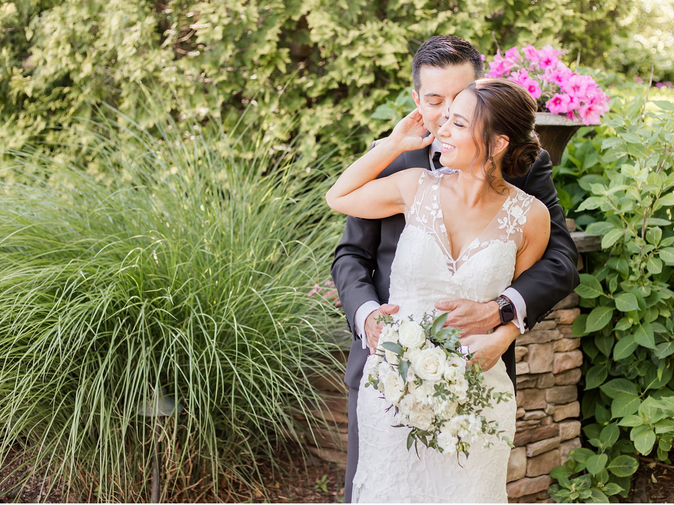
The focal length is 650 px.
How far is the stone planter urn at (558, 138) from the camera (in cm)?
345.1
